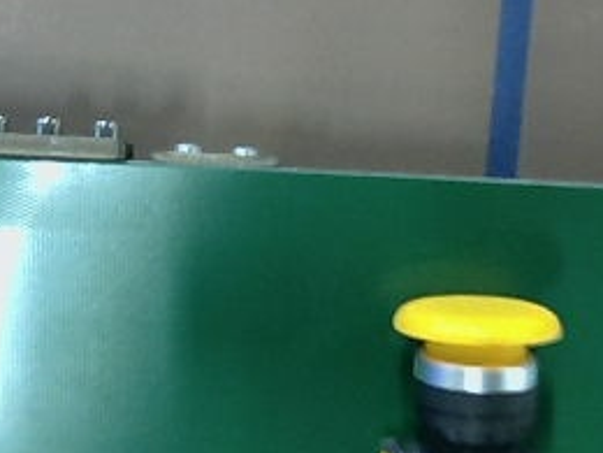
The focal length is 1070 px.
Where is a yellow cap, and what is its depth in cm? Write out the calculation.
Pixel: (469, 331)
Edges: (397, 331), (562, 331)
Apparent size = 562 − 397 = 165 px
Real size ≈ 4.2 cm
Distance from the camera = focal length × real size / apparent size = 1070 × 4.2 / 165 = 27.2 cm
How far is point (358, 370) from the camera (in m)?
0.287
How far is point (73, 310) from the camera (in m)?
0.284
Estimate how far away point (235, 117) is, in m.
0.373
